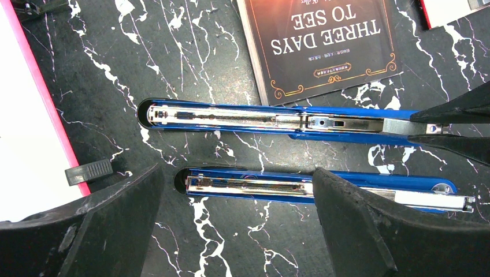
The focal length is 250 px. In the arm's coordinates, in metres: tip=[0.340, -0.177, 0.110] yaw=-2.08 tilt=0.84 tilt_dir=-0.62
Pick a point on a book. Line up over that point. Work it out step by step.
Book: pixel (320, 41)
Spot straight below the gripper: (226, 154)
Error right in the image ≈ 0.087 m
Error up in the image ≈ 0.106 m
Image right, in the arm's axes = (cos(yaw), sin(yaw)) = (cos(-2.08), sin(-2.08)) = (-0.487, -0.873)
Image up, in the arm's axes = (-sin(yaw), cos(yaw)) = (0.873, -0.487)
Move = error right * image right + error up * image up = 0.087 * (-0.487, -0.873) + 0.106 * (0.873, -0.487) = (0.050, -0.128) m
New position = tip + move = (0.340, -0.177) + (0.050, -0.128) = (0.390, -0.305) m
Length of the move = sqrt(0.050^2 + (-0.128)^2) = 0.137 m
Lined up to begin with (within 0.02 m)? 0.137 >= 0.02, so no
